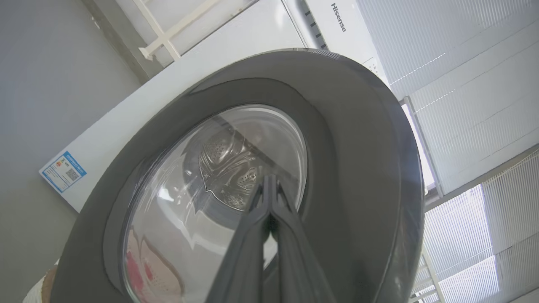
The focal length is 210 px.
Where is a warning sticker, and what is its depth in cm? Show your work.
Pixel: (64, 171)
Edge pixels: (54, 161), (73, 183)
Apparent size = √((73 − 54)² + (183 − 161)²) = 29 px
Physical size ≈ 6.7 cm
Depth = focal length × physical size / apparent size = 210 × 6.7 / 29 = 48.5 cm
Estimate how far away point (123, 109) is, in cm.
43.0
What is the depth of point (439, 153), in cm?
127.6
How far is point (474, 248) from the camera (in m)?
1.52
